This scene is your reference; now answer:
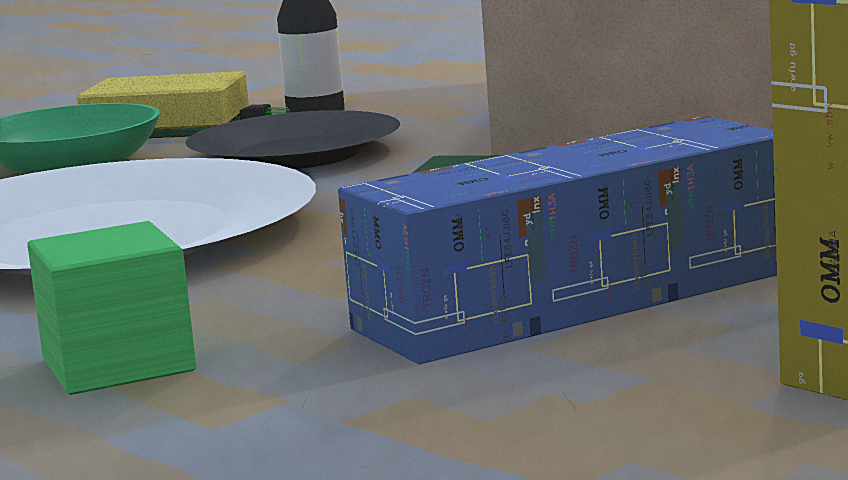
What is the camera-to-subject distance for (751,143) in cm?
85.9

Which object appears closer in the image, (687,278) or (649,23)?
(687,278)

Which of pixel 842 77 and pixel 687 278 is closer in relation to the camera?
pixel 842 77

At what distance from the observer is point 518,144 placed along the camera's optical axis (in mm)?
1060

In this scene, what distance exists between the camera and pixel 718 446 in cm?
67.9

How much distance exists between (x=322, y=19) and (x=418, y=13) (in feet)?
1.68

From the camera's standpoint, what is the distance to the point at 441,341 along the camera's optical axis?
0.80 metres

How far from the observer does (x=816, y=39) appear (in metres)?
0.69

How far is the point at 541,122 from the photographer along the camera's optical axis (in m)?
1.05

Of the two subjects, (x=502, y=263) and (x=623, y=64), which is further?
(x=623, y=64)

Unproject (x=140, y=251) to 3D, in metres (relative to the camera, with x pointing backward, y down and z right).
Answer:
(-0.792, 0.005, -0.122)

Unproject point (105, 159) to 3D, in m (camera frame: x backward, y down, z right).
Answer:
(-1.209, -0.053, -0.208)

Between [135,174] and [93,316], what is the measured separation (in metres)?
0.38

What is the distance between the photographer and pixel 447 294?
79.5 cm

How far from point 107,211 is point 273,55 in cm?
58.2

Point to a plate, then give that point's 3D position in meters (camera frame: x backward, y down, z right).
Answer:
(147, 194), at (-1.128, -0.028, -0.169)

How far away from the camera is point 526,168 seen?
841mm

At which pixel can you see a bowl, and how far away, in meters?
(70, 127), 1.297 meters

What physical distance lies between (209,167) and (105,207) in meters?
0.07
